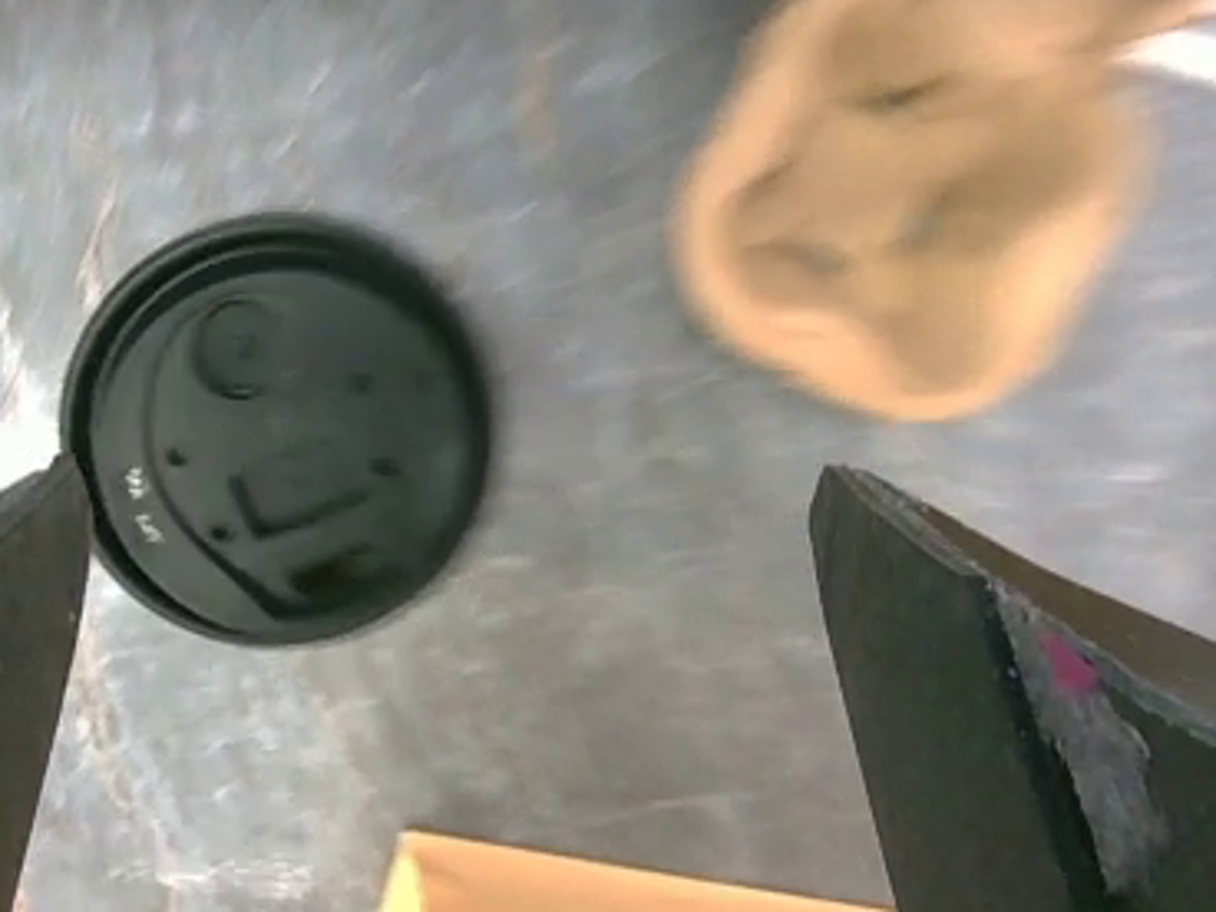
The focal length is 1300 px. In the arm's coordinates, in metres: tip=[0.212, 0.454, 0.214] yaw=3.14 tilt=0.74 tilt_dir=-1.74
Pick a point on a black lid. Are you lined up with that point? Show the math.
Black lid: pixel (279, 384)
Going straight down, the gripper lands at: (371, 358)
Error right in the image ≈ -0.018 m
Error up in the image ≈ -0.005 m
Image right, in the arm's axes = (cos(yaw), sin(yaw)) = (cos(3.14), sin(3.14)) = (-1.000, 0.002)
Image up, in the arm's axes = (-sin(yaw), cos(yaw)) = (-0.002, -1.000)
Move = error right * image right + error up * image up = -0.018 * (-1.000, 0.002) + (-0.005) * (-0.002, -1.000) = (0.018, 0.005) m
Target = tip + move = (0.212, 0.454) + (0.018, 0.005) = (0.230, 0.459) m
Distance to move = sqrt(0.018^2 + 0.005^2) = 0.019 m
Lined up (within 0.02 m)? 0.019 < 0.02, so yes
